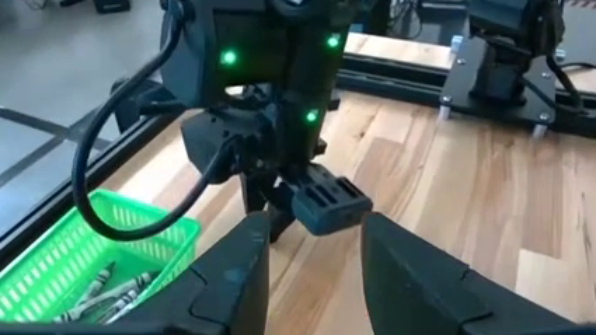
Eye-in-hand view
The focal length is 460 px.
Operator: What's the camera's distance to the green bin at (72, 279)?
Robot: 370 mm
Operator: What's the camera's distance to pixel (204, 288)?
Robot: 67 mm
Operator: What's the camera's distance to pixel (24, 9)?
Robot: 3377 mm
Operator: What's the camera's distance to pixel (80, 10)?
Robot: 3328 mm
